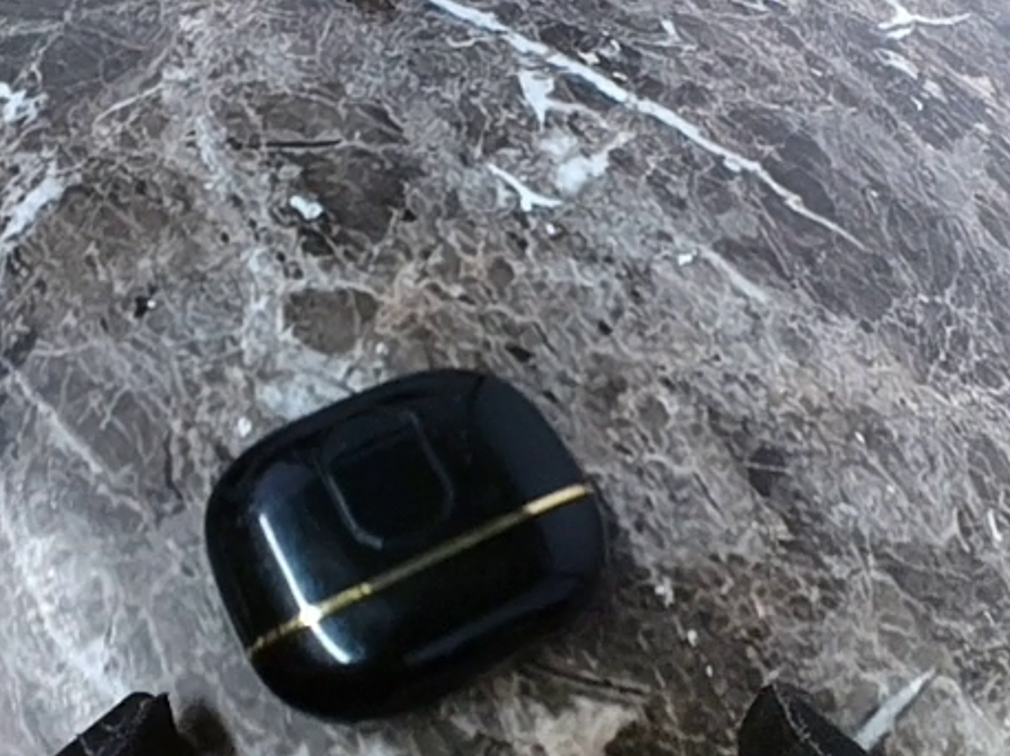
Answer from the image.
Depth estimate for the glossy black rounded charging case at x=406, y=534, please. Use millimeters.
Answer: The depth of the glossy black rounded charging case at x=406, y=534 is 94 mm.
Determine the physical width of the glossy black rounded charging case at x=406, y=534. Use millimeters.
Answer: The glossy black rounded charging case at x=406, y=534 has a width of 51 mm.
